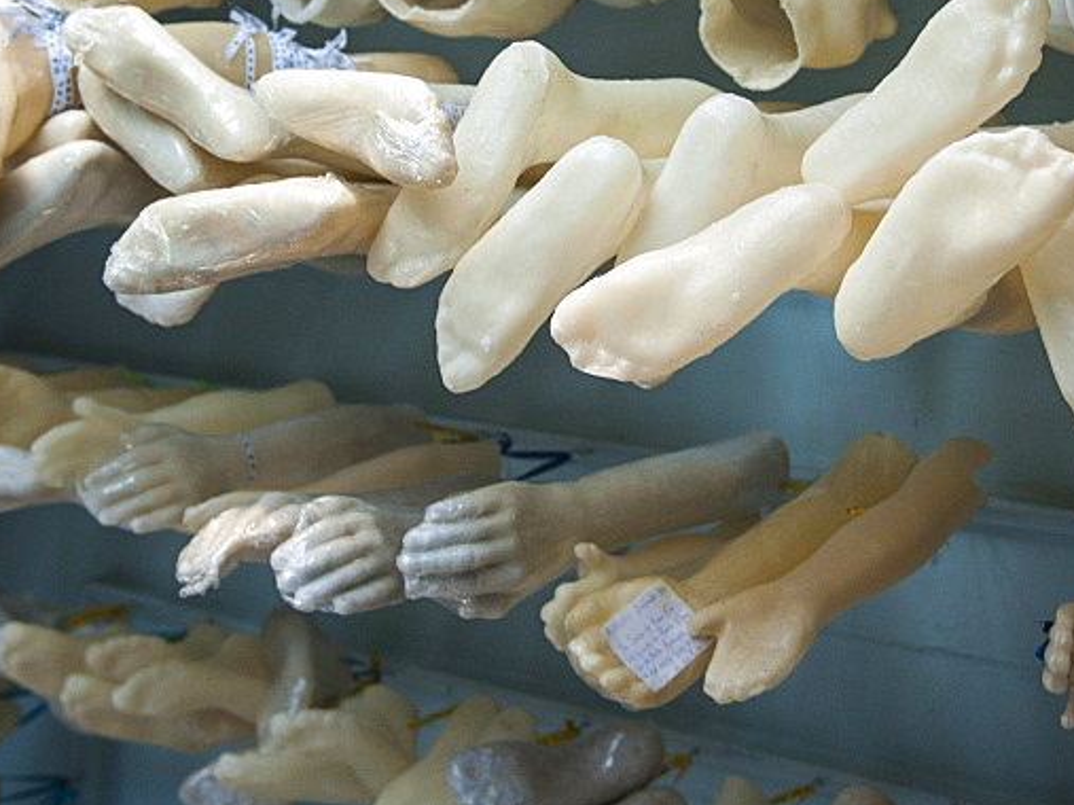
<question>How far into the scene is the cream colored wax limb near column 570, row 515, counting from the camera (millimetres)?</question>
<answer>Its depth is about 1747 mm.</answer>
